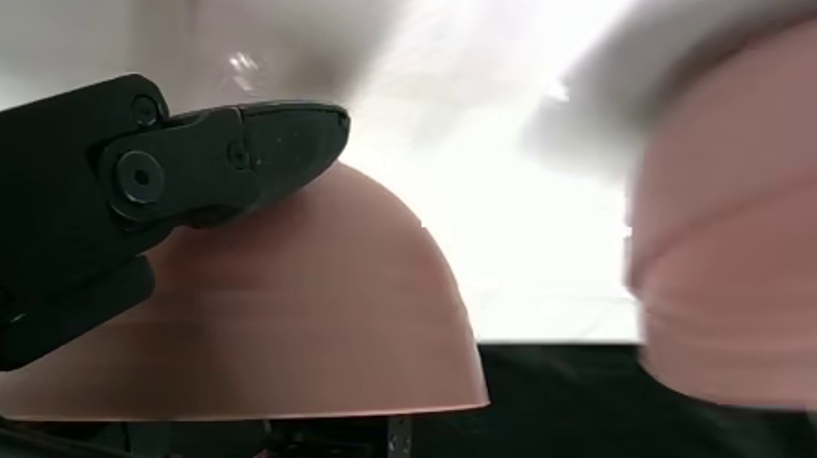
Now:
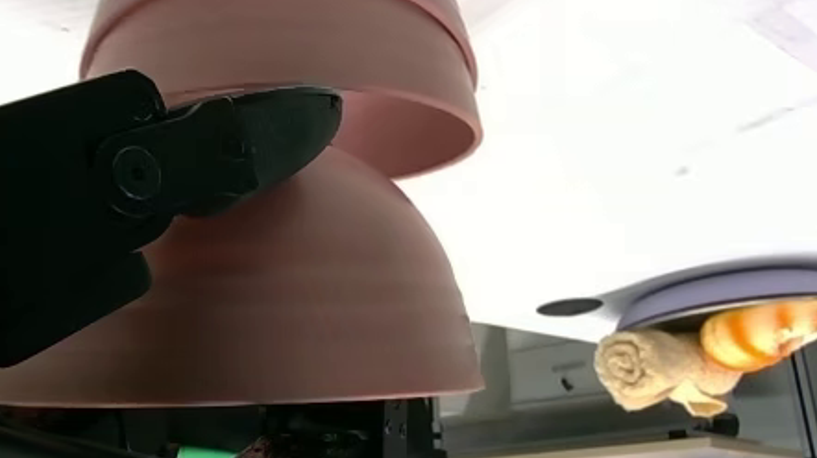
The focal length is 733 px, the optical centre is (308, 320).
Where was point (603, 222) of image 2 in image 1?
out of view
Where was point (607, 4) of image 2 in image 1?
out of view
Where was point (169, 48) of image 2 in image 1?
[815, 256]
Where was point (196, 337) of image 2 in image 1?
moved
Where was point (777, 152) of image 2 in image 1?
out of view
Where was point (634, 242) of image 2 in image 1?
out of view
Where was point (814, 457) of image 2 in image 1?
out of view
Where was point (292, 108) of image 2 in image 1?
on the gripper
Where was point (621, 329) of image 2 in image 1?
out of view
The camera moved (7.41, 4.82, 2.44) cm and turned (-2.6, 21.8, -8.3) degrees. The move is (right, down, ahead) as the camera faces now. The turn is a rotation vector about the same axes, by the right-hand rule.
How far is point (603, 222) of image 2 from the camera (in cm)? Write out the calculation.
In image 1: out of view, so can't triangulate
Estimated depth: about 47.0 cm
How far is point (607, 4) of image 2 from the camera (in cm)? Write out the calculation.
In image 1: out of view, so can't triangulate
Estimated depth: about 27.0 cm
